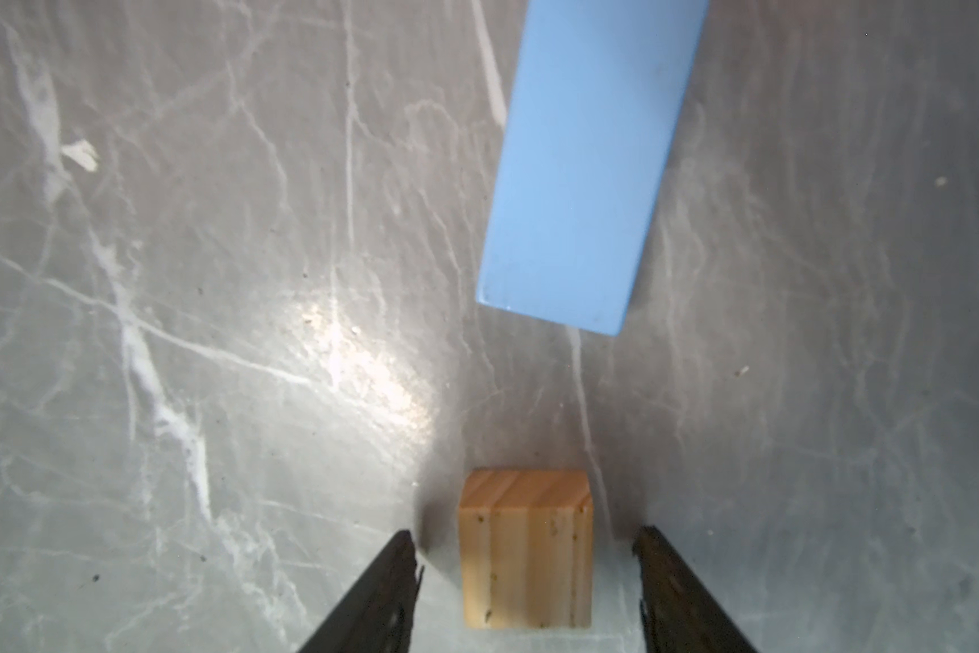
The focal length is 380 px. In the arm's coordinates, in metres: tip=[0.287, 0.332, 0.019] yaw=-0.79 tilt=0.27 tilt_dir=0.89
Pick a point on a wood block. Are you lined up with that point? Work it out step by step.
Wood block: pixel (523, 510)
Going straight down, the gripper lands at: (531, 551)
Gap right in the image ≈ -0.001 m
Gap up in the image ≈ 0.017 m
Image right, in the arm's axes = (cos(yaw), sin(yaw)) = (cos(-0.79), sin(-0.79)) = (0.704, -0.710)
Image up, in the arm's axes = (-sin(yaw), cos(yaw)) = (0.710, 0.704)
Move = gap right × image right + gap up × image up = -0.001 × (0.704, -0.710) + 0.017 × (0.710, 0.704) = (0.011, 0.013) m
Target = tip + move = (0.287, 0.332) + (0.011, 0.013) = (0.298, 0.345) m
Length of the move = √(0.011² + 0.013²) = 0.017 m
Lined up (within 0.02 m)? 0.017 < 0.02, so yes
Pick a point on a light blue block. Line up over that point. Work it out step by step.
Light blue block: pixel (606, 55)
Going straight down, the gripper lands at: (531, 551)
Gap right in the image ≈ 0.012 m
Gap up in the image ≈ 0.098 m
Image right, in the arm's axes = (cos(yaw), sin(yaw)) = (cos(-0.79), sin(-0.79)) = (0.704, -0.710)
Image up, in the arm's axes = (-sin(yaw), cos(yaw)) = (0.710, 0.704)
Move = gap right × image right + gap up × image up = 0.012 × (0.704, -0.710) + 0.098 × (0.710, 0.704) = (0.078, 0.060) m
Target = tip + move = (0.287, 0.332) + (0.078, 0.060) = (0.365, 0.392) m
Length of the move = √(0.078² + 0.060²) = 0.098 m
Lined up before moving (within 0.02 m)? 0.098 ≥ 0.02, so no
